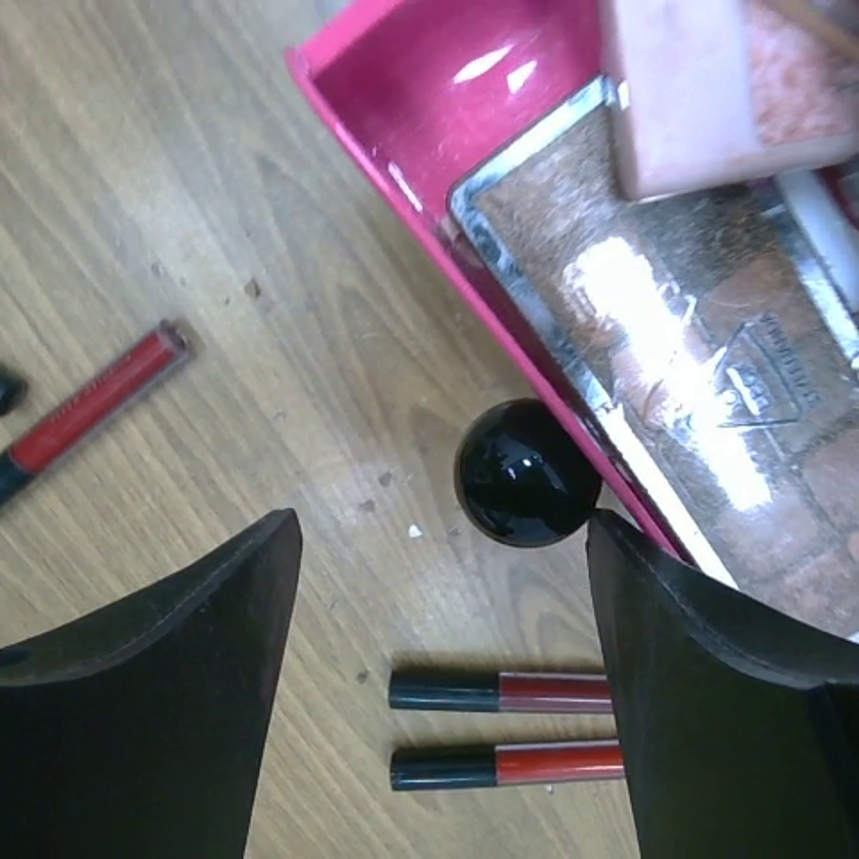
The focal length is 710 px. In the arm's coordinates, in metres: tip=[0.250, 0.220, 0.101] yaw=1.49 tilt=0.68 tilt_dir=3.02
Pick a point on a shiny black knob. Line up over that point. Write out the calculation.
Shiny black knob: at (527, 484)
Going straight down, the gripper lands at: (443, 442)
Gap right in the image ≈ 0.017 m
Gap up in the image ≈ 0.011 m (measured parallel to the ground, though from here the point appears below the landing spot)
Image right, in the arm's axes = (cos(yaw), sin(yaw)) = (cos(1.49), sin(1.49)) = (0.081, 0.997)
Image up, in the arm's axes = (-sin(yaw), cos(yaw)) = (-0.997, 0.081)
Move = gap right · image right + gap up · image up = 0.017 · (0.081, 0.997) + 0.011 · (-0.997, 0.081) = (-0.010, 0.018) m
Goal = tip + move = (0.250, 0.220) + (-0.010, 0.018) = (0.240, 0.238) m
Length of the move = √((-0.010)² + 0.018²) = 0.021 m
Lined up already (within 0.02 m)? 0.021 ≥ 0.02, so no
